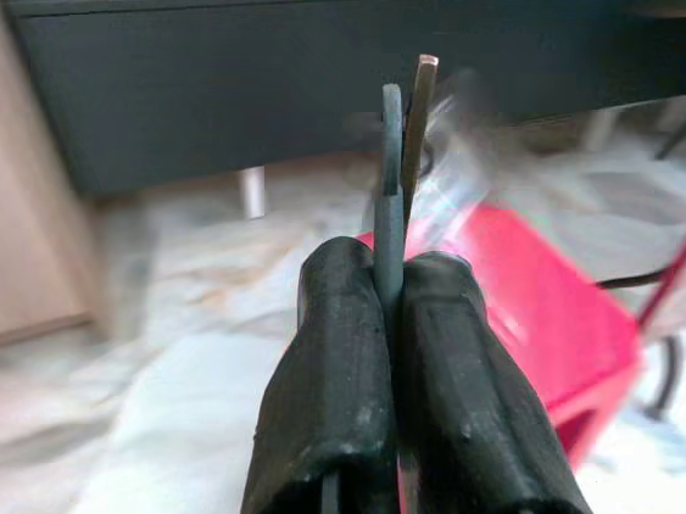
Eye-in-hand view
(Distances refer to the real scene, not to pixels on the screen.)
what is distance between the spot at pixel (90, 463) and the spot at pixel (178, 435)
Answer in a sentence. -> The distance from the spot at pixel (90, 463) to the spot at pixel (178, 435) is 0.141m.
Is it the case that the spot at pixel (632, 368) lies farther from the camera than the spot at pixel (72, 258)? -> no
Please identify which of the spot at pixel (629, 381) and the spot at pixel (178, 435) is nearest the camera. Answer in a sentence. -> Measured from the camera, the closer of the spot at pixel (629, 381) and the spot at pixel (178, 435) is the spot at pixel (629, 381).
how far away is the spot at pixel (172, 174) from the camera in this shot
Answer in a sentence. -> Relative to the camera, the spot at pixel (172, 174) sits at a depth of 0.971m.
